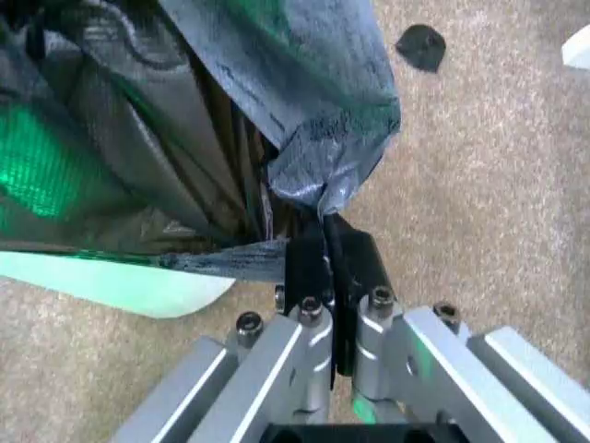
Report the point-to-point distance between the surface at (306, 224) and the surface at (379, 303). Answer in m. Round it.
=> 0.05
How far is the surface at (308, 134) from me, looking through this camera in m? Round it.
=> 0.13
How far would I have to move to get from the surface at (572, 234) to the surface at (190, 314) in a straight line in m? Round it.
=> 0.43
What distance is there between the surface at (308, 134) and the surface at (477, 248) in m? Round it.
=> 0.29
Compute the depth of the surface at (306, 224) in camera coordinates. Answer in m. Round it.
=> 0.13
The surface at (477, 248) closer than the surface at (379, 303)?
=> No.
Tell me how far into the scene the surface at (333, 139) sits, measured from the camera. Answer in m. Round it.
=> 0.13
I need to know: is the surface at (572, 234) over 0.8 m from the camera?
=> No.
